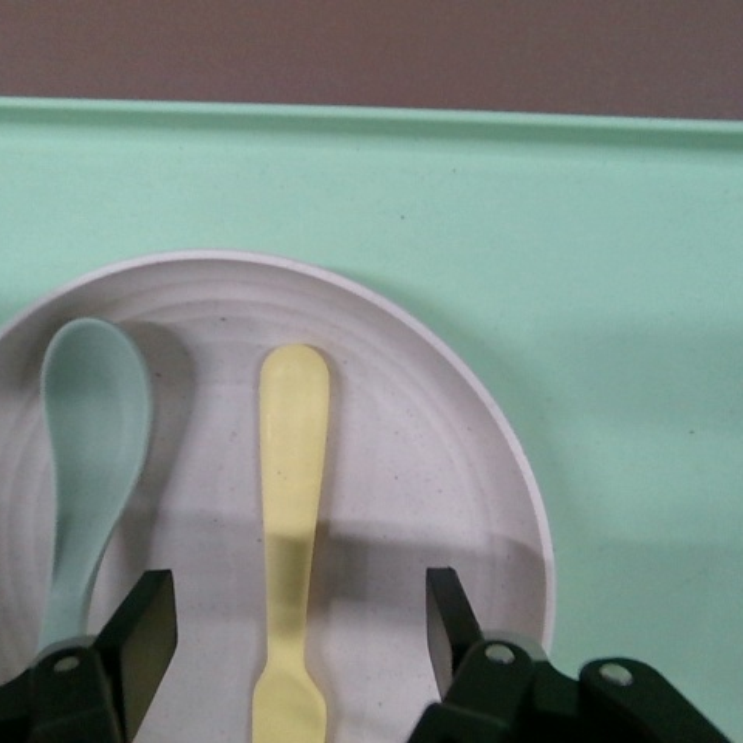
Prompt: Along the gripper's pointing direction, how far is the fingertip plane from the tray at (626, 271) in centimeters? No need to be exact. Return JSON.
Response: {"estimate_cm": 3}

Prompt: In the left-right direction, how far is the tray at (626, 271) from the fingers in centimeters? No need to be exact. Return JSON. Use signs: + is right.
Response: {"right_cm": 10}

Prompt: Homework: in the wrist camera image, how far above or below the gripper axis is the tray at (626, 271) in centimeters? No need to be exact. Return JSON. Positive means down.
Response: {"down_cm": -9}

